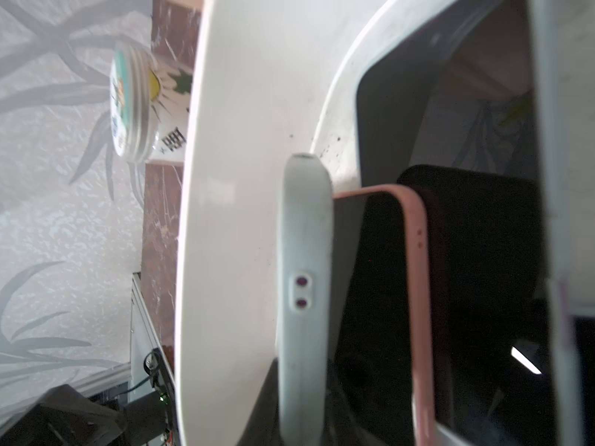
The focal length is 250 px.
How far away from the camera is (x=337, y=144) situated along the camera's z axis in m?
0.146

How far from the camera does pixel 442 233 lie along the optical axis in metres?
0.092

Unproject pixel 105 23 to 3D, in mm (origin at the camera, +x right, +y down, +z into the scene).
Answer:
(-319, -310, 422)

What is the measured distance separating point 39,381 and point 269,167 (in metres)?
0.832

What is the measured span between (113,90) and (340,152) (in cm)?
20.6

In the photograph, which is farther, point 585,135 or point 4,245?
point 4,245

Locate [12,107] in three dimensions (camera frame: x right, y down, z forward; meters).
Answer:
(-0.447, -0.169, 0.398)

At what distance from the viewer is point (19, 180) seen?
436mm

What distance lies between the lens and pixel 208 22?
96mm

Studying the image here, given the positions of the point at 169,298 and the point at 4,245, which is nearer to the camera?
the point at 169,298

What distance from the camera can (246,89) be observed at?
0.114 m

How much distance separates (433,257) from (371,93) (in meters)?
0.076

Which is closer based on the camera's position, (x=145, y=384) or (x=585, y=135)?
(x=585, y=135)

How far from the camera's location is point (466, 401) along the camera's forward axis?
3.44 inches

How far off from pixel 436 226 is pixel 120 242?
66.5cm

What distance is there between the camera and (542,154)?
0.225ft

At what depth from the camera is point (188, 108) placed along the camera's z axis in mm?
203
